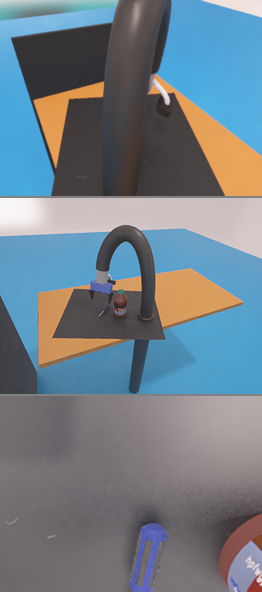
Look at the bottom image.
Input: Checking: how far is the screwdriver at (145, 567) from my camera right now in millimetres?
Output: 120
Input: depth of the point at (58, 511)
Measure in millimetres.
Output: 126
Input: For the log: distance between the point at (54, 588) and the screwdriver at (145, 567) in millimetres?
Output: 73
Input: How far back from the lens is the point at (54, 588) in millimetres?
Output: 145
Input: I want to know how far the point at (119, 448) is from the camera. Measure in millimetres.
Output: 115
Input: What depth would a depth sensor at the camera report for the point at (199, 467) in millimetres?
Output: 119
Input: Guess how far the point at (18, 458) is from the lens. Measure in millimetres.
Output: 116
